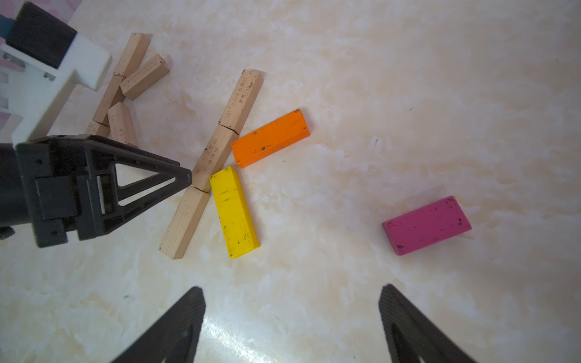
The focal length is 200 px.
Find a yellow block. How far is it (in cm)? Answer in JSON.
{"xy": [241, 237], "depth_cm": 21.0}
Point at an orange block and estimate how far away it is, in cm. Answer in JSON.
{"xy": [279, 134], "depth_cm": 22.8}
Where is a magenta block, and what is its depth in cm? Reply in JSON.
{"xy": [436, 222], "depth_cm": 17.2}
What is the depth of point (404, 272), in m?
0.182
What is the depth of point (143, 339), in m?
0.065
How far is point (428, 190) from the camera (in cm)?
19.3
